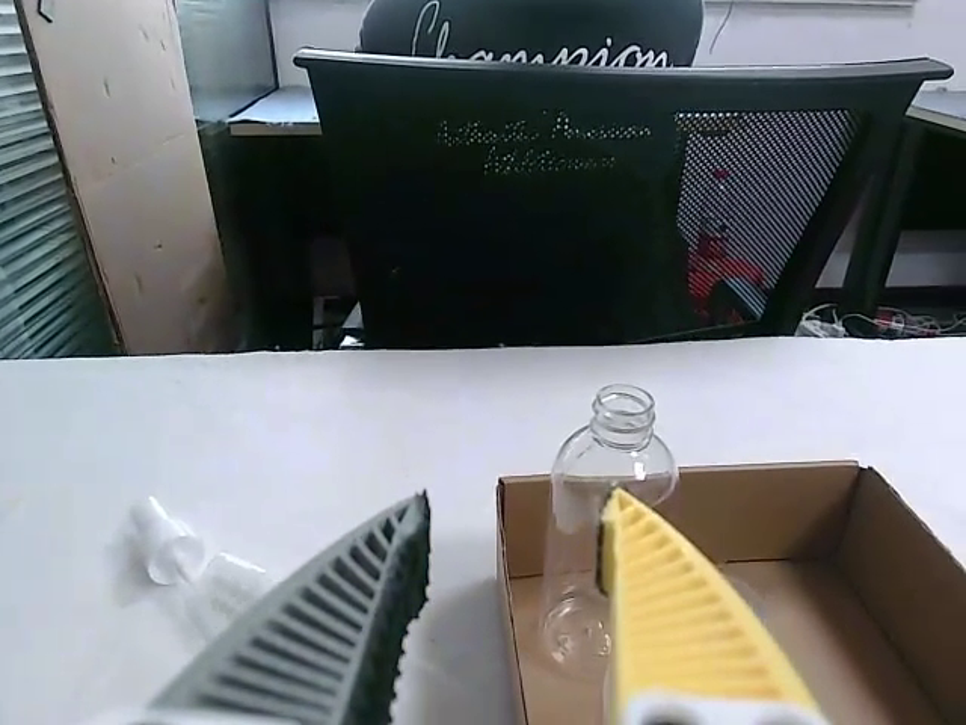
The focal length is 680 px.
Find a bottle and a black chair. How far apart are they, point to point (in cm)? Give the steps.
Bottle: at (610, 459), depth ≈ 23.9 cm
Black chair: at (604, 197), depth ≈ 67.7 cm
Difference in the image plane ≈ 21.5 cm
Depth difference = 67.7 − 23.9 = 43.8 cm
Distance = √(difference in the image plane² + depth difference²) = √(21.5² + 43.8²) = 48.8 cm
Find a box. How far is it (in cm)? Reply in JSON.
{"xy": [870, 521], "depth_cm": 30.8}
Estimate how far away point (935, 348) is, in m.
0.539
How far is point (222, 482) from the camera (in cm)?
43.7
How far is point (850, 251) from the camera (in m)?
2.180
